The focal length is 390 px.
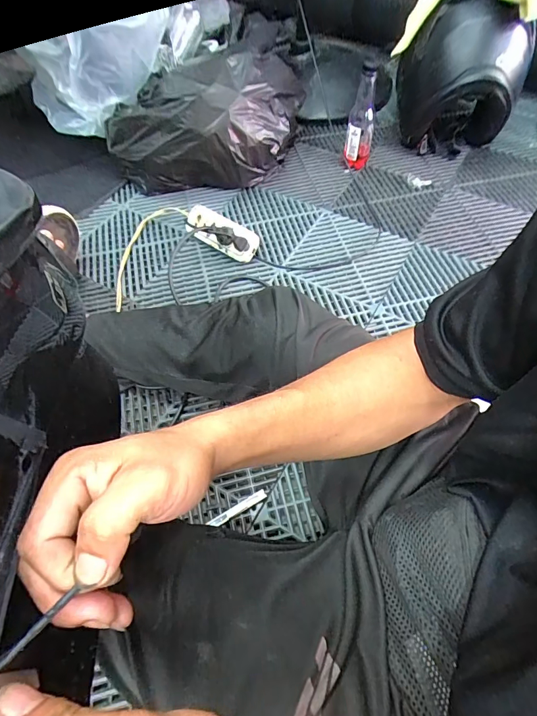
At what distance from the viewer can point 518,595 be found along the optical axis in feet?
0.797

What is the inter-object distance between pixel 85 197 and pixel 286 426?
2.689 feet

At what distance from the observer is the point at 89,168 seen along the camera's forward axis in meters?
0.881

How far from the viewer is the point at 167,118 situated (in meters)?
0.751

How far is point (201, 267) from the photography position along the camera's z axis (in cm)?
75.4

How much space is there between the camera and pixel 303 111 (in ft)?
3.007

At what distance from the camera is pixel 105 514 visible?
0.183 meters

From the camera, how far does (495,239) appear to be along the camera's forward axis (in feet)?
2.524

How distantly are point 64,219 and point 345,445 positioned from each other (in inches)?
25.36

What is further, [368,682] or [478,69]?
[478,69]

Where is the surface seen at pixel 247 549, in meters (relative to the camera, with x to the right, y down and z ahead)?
(-0.018, 0.164, 0.333)

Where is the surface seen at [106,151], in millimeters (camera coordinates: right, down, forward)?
(-348, -443, 859)

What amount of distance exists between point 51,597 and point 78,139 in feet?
3.181

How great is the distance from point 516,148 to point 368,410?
0.960m

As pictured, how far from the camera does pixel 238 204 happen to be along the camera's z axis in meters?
0.841

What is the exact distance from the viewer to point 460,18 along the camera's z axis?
76.3cm

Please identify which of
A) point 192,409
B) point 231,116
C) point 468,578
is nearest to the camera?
point 468,578

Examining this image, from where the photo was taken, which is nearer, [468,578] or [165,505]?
[165,505]

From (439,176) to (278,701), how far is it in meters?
0.955

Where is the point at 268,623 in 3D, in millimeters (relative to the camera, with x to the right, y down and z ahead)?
(0, 190, 278)

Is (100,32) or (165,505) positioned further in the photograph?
(100,32)

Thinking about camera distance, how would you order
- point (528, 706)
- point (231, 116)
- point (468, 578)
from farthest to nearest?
1. point (231, 116)
2. point (468, 578)
3. point (528, 706)

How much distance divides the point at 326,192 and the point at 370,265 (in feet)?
0.716
